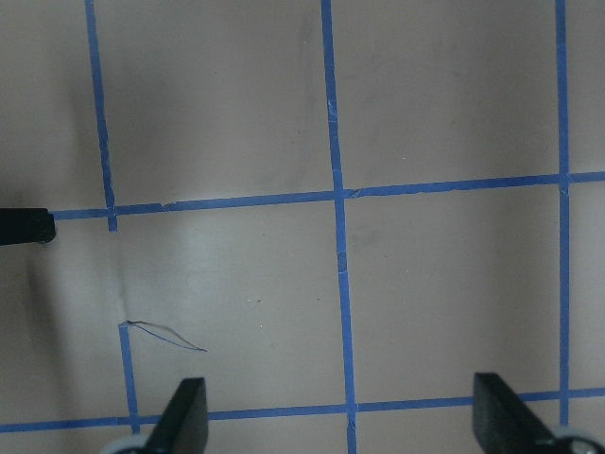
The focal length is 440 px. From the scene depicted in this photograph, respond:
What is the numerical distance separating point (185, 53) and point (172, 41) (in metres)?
0.018

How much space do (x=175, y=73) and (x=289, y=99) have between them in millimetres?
122

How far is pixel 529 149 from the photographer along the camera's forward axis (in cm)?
46.1

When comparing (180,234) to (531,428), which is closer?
(531,428)

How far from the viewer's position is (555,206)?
18.41 inches

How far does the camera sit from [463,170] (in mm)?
465

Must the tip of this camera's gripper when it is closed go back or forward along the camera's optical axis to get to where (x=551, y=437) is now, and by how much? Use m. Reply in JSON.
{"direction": "back", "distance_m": 0.050}

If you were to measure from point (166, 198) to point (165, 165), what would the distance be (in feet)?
0.112

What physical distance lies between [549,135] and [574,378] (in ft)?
0.887

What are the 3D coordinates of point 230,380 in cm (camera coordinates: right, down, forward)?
(-8.4, 17.3, 49.4)

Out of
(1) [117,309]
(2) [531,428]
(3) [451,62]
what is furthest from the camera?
(1) [117,309]

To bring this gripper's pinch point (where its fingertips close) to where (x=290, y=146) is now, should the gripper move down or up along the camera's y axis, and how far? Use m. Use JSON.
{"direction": "up", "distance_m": 0.143}

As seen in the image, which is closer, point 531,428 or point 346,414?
point 531,428

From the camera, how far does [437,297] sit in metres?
0.481

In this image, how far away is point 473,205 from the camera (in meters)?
0.469

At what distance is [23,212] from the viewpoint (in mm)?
398

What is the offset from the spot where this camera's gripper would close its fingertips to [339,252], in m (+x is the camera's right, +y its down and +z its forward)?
(0.027, -0.031, 0.316)

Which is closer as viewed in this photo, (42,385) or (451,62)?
(451,62)

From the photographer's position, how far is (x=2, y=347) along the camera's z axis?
49.3 centimetres

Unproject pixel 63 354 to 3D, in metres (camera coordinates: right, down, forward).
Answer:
(-0.271, 0.143, 0.493)

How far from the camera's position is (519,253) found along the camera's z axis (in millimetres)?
474

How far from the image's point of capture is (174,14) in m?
0.451

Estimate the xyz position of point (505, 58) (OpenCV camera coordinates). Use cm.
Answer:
(20.6, -17.4, 45.1)

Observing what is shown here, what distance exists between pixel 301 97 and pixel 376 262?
0.192 metres

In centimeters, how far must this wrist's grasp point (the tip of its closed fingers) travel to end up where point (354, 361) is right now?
34.5

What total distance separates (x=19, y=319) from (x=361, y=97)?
44.8 cm

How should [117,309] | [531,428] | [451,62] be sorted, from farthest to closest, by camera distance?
[117,309] > [451,62] > [531,428]
